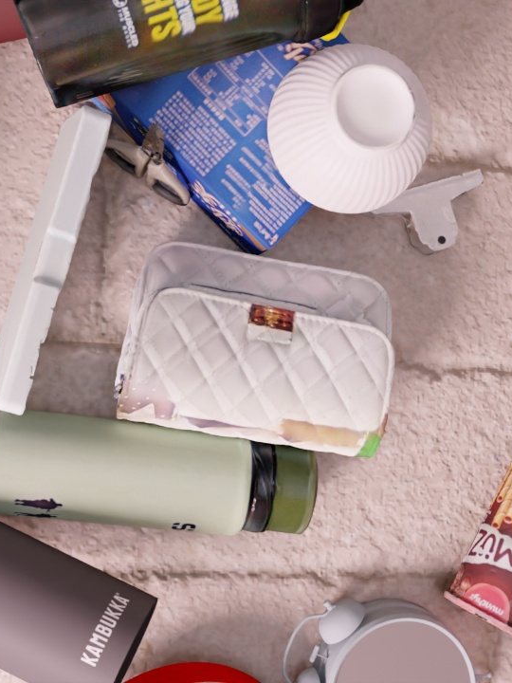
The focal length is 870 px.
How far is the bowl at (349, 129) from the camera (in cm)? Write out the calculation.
Opposite edges: (349, 43), (349, 214)
Physical size: about 11.7 cm
Apparent size = 214 - 43 = 171 px
Depth = focal length * physical size / apparent size = 870 * 11.7 / 171 = 59.5 cm
